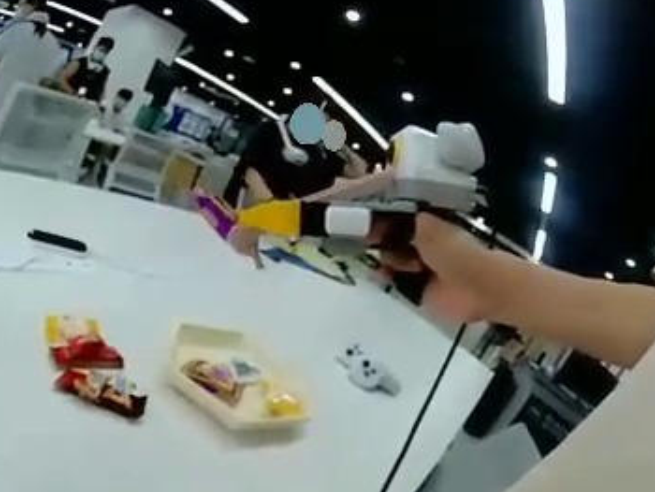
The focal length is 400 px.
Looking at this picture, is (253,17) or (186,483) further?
(253,17)

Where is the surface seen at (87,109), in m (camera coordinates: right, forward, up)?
(-1.073, 1.540, 0.700)

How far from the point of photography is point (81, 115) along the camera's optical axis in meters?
1.541

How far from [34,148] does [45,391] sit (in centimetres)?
172.7

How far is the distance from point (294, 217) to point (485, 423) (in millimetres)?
3361

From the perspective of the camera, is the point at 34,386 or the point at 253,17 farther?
the point at 253,17

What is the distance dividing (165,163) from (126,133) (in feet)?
1.445

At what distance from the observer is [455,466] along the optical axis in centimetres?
56.5

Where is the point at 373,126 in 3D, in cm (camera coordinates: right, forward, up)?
(65.0, 524.2, 164.3)

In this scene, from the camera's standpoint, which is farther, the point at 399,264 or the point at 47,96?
the point at 47,96

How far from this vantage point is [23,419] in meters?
0.241

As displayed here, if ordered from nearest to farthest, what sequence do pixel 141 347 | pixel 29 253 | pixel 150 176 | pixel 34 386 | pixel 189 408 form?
pixel 34 386
pixel 189 408
pixel 141 347
pixel 29 253
pixel 150 176

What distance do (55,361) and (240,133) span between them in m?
5.349

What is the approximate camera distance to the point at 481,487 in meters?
0.464

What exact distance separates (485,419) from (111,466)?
11.123 feet

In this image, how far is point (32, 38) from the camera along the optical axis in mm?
1492

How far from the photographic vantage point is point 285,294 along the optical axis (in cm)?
103.8

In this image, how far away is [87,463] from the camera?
246mm

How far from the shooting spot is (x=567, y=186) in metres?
4.022

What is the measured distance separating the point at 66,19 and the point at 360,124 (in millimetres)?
4798

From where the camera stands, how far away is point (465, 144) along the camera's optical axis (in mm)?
297

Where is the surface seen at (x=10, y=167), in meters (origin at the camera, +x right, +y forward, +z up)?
(-1.412, 1.378, 0.450)

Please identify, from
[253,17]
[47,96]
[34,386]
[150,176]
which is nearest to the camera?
[34,386]
